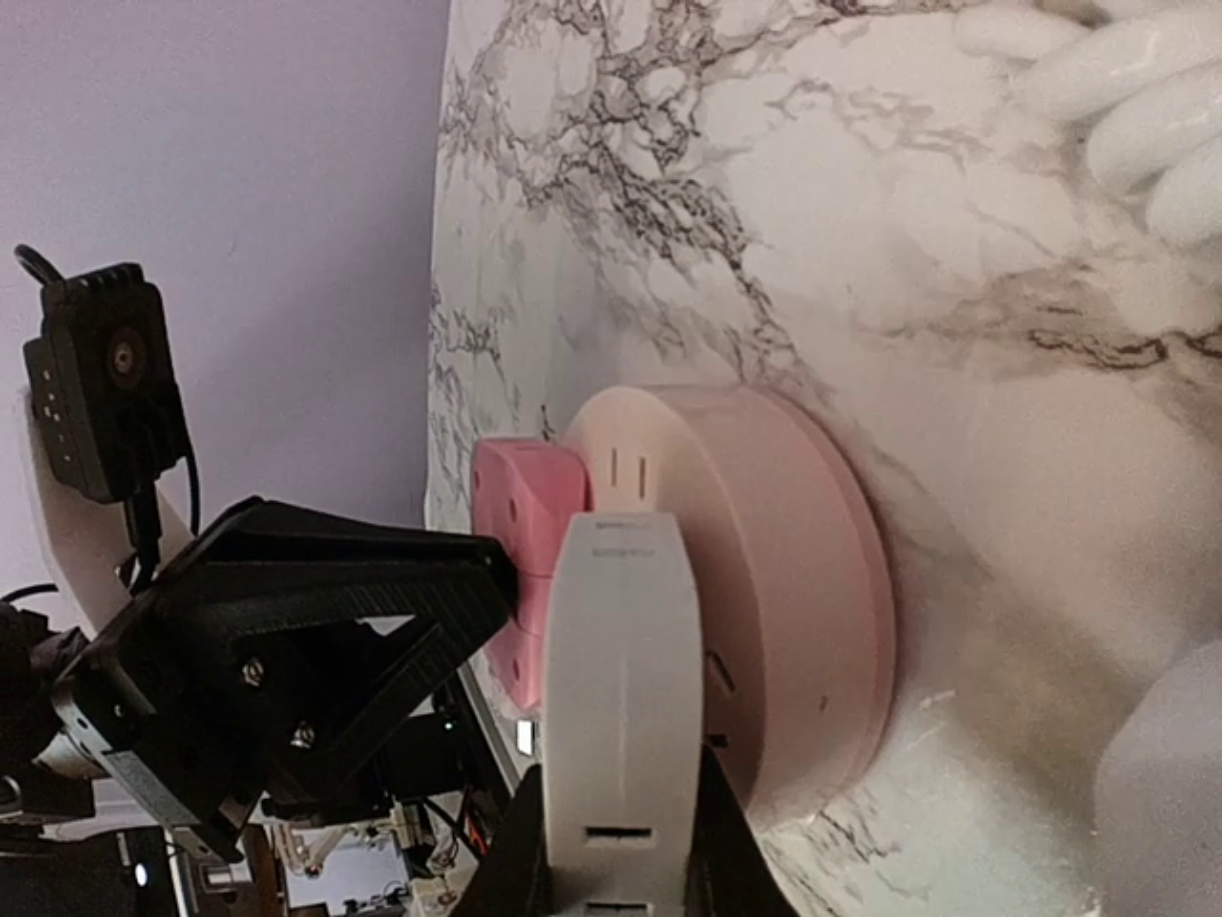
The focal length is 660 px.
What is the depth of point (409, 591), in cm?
13.7
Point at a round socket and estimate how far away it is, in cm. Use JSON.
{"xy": [774, 553], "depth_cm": 9.3}
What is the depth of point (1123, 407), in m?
0.07
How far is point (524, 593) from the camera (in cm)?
14.6
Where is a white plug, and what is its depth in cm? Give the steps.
Position in the image: (613, 648)
Opposite edges: (542, 707), (701, 717)
Span in the image = √((701 − 542)² + (717 − 707)²) = 159 px
True span ≈ 1.7 cm
Depth = focal length × true span ÷ span in the image = 660 × 1.7 ÷ 159 = 7.1 cm
